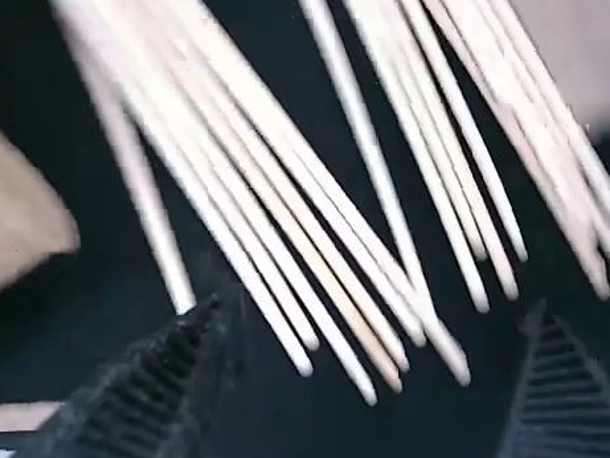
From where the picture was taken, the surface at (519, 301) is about 0.251 meters away.
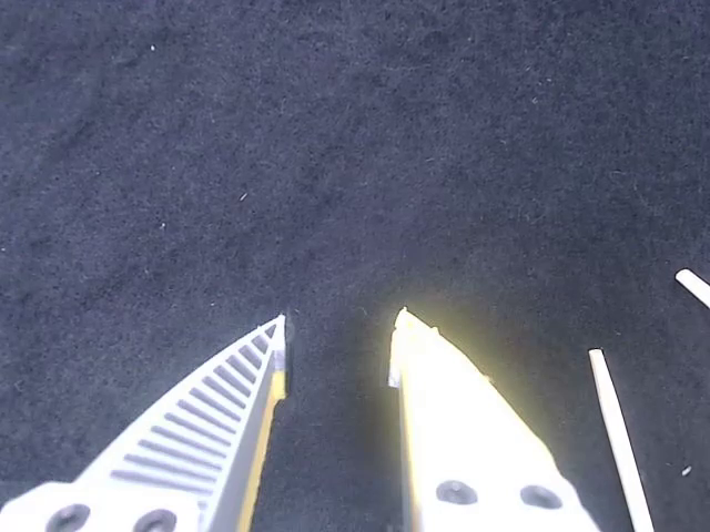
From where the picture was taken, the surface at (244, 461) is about 0.090 meters away.
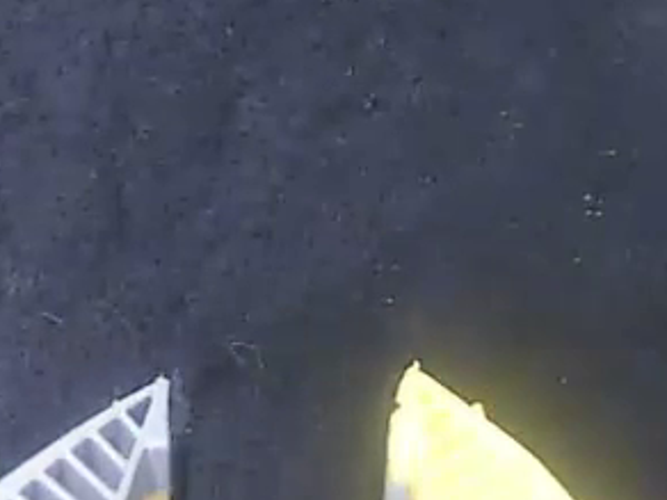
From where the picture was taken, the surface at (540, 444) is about 0.158 meters away.
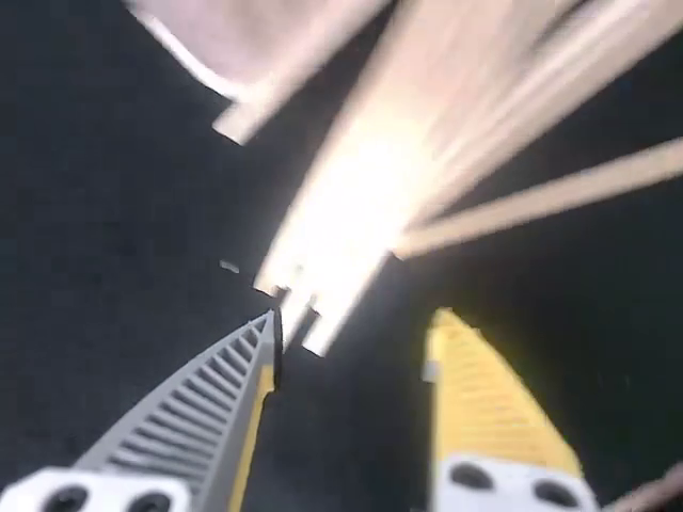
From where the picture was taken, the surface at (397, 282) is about 0.206 meters away.
